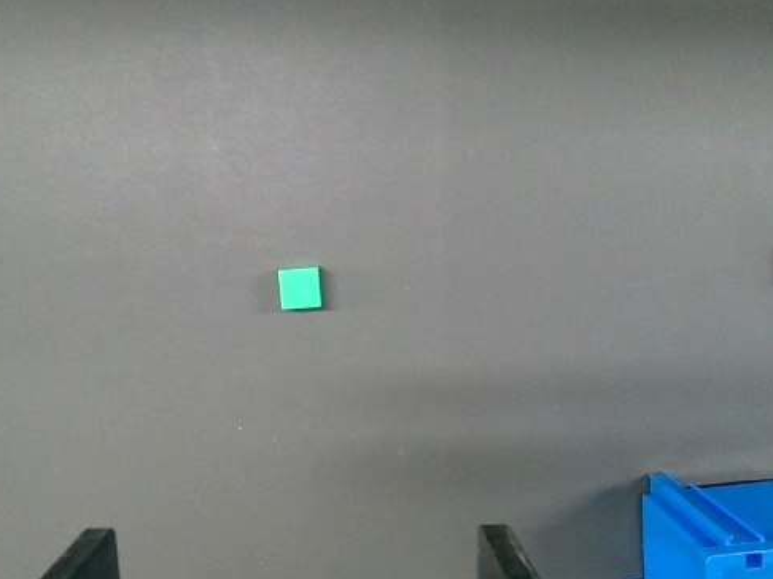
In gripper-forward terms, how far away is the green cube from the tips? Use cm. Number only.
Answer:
40.9
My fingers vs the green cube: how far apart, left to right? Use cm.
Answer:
2.6 left
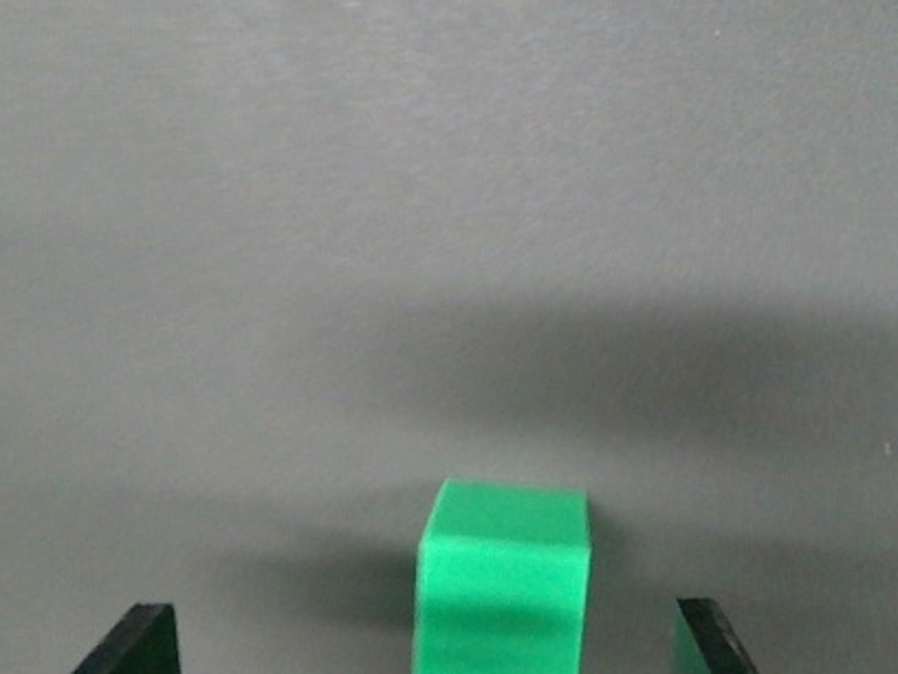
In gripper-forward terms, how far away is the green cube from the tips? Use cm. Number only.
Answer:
0.9
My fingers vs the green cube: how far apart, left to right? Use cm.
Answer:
1.5 right
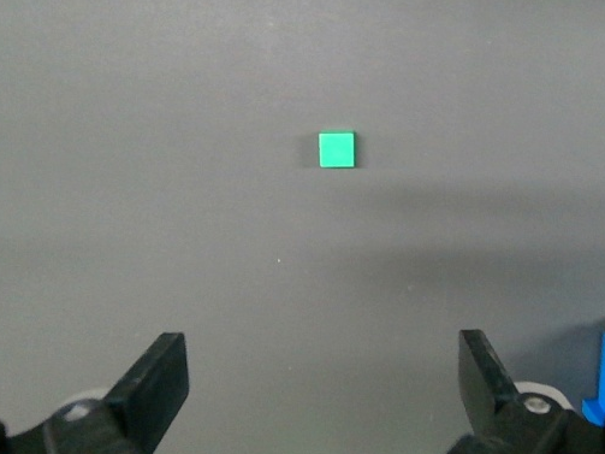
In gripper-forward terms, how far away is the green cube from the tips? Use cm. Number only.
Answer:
34.9
